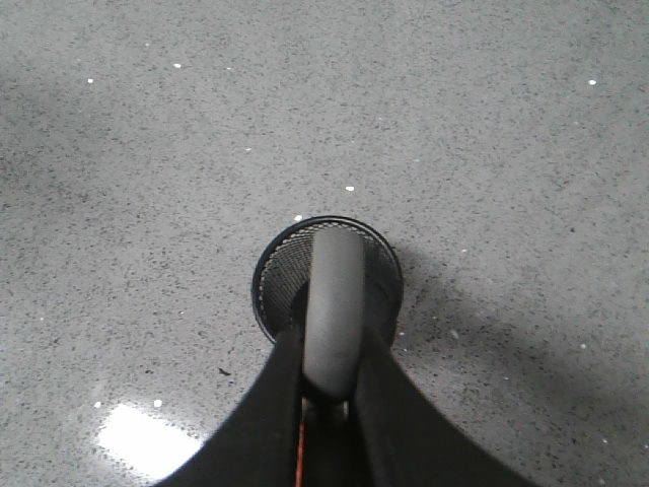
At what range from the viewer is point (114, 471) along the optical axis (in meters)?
0.352

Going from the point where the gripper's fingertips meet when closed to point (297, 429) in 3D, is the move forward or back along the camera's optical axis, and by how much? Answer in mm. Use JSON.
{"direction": "back", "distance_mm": 38}

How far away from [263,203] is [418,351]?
0.571 ft

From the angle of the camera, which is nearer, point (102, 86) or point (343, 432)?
point (343, 432)

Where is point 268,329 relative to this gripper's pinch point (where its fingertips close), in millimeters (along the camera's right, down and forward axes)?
(-35, 23, 164)

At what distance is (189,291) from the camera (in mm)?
397

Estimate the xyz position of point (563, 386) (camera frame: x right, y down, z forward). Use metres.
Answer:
(0.159, 0.103, 0.338)

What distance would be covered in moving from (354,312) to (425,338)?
287 millimetres

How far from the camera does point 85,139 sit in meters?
0.466

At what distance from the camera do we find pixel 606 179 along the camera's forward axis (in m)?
0.392

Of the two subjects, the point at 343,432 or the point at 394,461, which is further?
the point at 343,432

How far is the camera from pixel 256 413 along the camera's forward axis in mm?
79

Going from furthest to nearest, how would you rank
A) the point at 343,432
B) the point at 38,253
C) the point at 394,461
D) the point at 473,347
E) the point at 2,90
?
the point at 2,90
the point at 38,253
the point at 473,347
the point at 343,432
the point at 394,461

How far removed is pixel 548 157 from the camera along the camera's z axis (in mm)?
405

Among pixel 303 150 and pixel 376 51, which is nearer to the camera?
pixel 303 150

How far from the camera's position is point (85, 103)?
48.3cm

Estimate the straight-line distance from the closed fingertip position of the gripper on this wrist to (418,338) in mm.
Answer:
257

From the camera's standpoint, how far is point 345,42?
47.6 centimetres

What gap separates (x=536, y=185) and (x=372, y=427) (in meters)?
0.365

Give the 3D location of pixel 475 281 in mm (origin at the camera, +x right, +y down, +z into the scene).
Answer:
(110, 36, 373)

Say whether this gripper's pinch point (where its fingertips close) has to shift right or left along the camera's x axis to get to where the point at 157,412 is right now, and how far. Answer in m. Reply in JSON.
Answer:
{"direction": "left", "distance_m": 0.125}

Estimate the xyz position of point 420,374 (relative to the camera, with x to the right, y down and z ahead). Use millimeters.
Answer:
(65, 100, 352)

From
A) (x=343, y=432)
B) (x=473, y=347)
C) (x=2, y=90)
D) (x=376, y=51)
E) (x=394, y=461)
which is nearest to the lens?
(x=394, y=461)

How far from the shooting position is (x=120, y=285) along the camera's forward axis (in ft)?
1.332

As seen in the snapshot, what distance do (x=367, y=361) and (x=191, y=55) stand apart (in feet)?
1.529

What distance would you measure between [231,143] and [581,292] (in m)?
0.308

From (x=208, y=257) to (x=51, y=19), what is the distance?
341 millimetres
